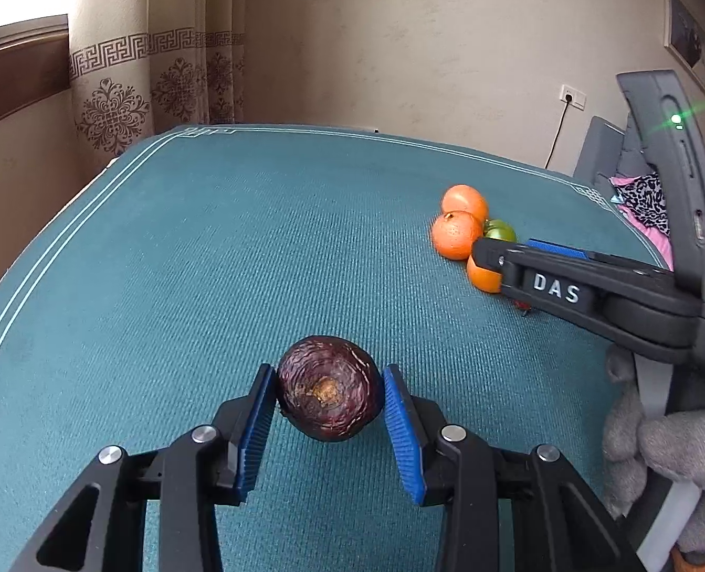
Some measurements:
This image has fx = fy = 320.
The distance from the camera to the bench at pixel x=171, y=274 is 7.4 in.
A string stretched from the spot at pixel x=117, y=92 to the bench at pixel x=171, y=274 would measure 17.9 in.
The photo places the wrinkled dark-purple round fruit at pixel x=326, y=387 at a depth of 4.4 in.
Along the camera's viewing axis, the spot at pixel x=550, y=513 is 1.8 in out.
Measured from the camera, the spot at pixel x=117, y=92 is 14.2 in away.
Seen from the camera, the spot at pixel x=225, y=532 lies at a depth of 3.7 in.
